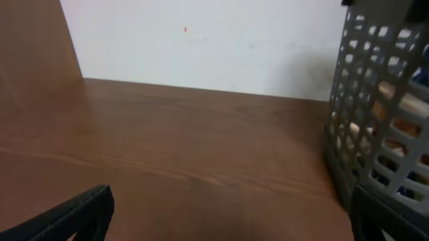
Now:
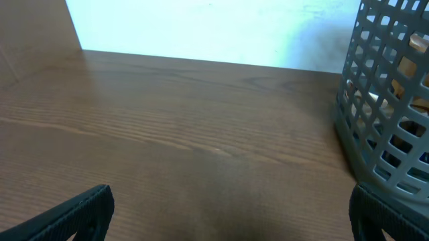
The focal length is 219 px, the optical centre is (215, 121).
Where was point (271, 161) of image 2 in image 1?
[263, 191]
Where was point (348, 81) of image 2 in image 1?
[334, 113]
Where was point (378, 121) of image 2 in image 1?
[360, 153]
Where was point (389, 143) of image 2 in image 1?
[370, 176]
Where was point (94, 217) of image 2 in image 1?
on the gripper
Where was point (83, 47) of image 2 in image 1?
[84, 76]
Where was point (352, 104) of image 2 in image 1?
[338, 136]
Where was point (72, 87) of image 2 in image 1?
[73, 116]
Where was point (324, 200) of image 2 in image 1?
[314, 230]
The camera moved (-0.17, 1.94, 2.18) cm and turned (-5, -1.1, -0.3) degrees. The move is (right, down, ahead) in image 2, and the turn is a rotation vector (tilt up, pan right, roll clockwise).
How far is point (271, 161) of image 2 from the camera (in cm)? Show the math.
Same point in image 1: (263, 191)
Lens distortion: small
With the camera's turn undone = (263, 191) rotated by (5, 1.1, 0.3) degrees = (266, 171)
Disparity in y = 171 - 161 = 10 px
Pixels from centre = 171 - 121 = 50 px
Depth = (focal length × move down - pixels from centre × move ahead) / disparity = (219 × 1.94 - 50 × 2.18) / 10 = (424.86 - 109) / 10 = 315.86 / 10 = 31.6 cm
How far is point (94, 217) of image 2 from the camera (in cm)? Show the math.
Same point in image 1: it moves with the camera, so can't triangulate
Depth ≈ 8.4 cm
